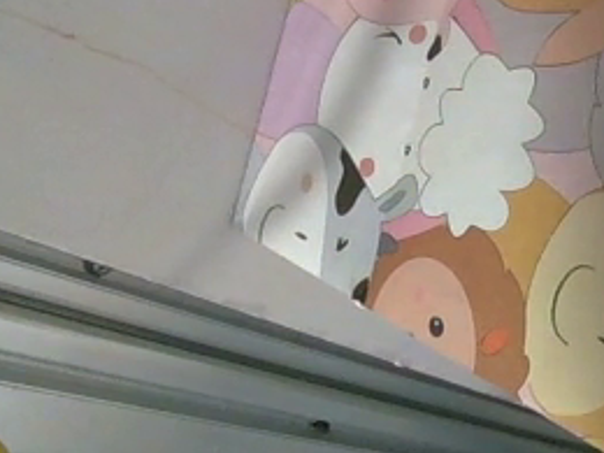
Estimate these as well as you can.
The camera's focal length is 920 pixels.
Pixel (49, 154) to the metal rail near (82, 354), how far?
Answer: 0.068 m
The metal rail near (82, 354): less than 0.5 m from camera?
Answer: Yep
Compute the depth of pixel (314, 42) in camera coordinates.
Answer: 0.268 m
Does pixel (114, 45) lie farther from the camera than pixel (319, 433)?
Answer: Nope
